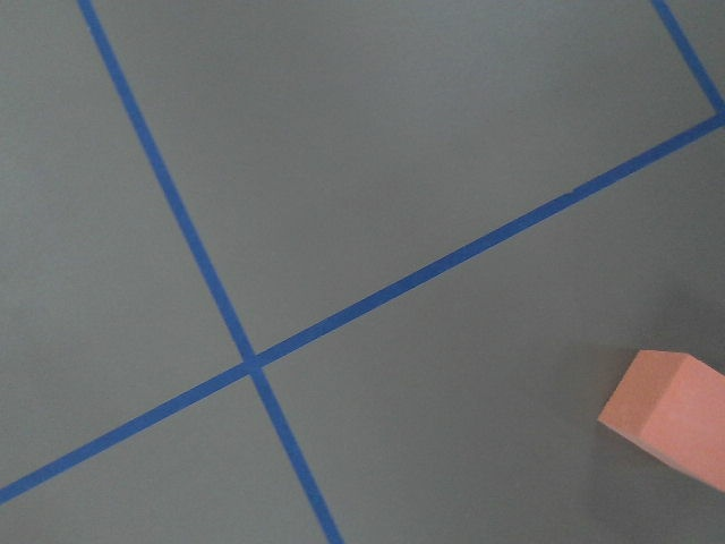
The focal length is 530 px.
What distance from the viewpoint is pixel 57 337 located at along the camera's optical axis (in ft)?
1.15

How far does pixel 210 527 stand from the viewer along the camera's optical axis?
0.34m

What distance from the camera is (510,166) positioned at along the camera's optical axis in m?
0.38

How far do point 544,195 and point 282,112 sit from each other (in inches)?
7.74

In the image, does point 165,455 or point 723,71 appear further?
point 723,71

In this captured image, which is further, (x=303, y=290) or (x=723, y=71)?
(x=723, y=71)

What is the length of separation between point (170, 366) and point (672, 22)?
44.5 centimetres

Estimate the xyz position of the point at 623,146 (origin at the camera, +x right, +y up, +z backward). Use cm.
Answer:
(19.1, 9.3, -38.4)

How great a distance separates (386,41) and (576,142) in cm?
15.6

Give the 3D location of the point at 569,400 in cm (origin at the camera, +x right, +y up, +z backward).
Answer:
(14.3, -8.7, -36.3)

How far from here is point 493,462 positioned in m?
0.36

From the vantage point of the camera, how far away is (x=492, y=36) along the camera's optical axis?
1.275 feet

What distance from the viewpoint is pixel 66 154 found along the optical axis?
36.5 cm

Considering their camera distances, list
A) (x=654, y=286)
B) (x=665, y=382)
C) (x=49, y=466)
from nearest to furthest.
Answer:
(x=665, y=382)
(x=49, y=466)
(x=654, y=286)

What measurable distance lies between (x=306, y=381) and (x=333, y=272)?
0.08 metres

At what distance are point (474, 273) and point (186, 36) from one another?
0.877 ft

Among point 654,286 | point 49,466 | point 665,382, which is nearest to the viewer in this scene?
point 665,382

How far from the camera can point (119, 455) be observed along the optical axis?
0.35 m

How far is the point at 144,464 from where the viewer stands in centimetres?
34.6

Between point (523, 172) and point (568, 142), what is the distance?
0.04 m

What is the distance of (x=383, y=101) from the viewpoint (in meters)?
0.38

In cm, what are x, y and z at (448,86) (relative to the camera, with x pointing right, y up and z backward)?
(6.2, 13.7, -38.3)

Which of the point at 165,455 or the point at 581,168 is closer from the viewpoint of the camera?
the point at 165,455
